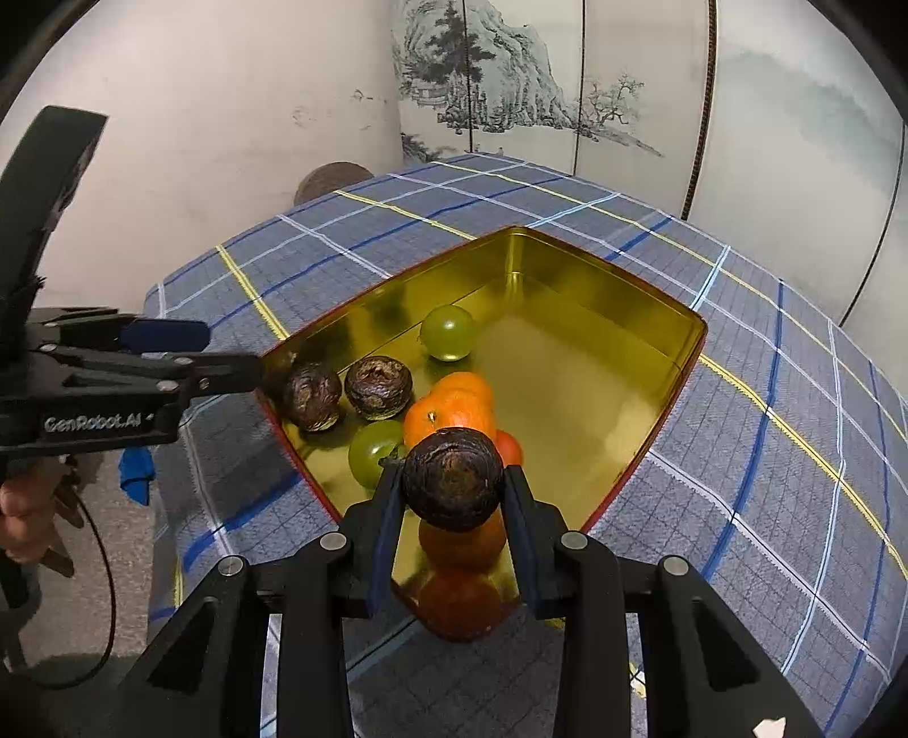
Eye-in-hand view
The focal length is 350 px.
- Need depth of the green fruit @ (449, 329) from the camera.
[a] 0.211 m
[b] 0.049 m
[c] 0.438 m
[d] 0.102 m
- [a] 0.211 m
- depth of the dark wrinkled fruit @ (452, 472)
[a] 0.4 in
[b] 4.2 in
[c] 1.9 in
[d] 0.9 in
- [b] 4.2 in
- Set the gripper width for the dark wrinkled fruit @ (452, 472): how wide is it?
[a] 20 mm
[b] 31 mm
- [b] 31 mm
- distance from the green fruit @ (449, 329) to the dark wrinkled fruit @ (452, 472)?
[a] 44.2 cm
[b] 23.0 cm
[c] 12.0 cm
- [c] 12.0 cm
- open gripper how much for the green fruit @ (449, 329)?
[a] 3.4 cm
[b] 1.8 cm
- [a] 3.4 cm
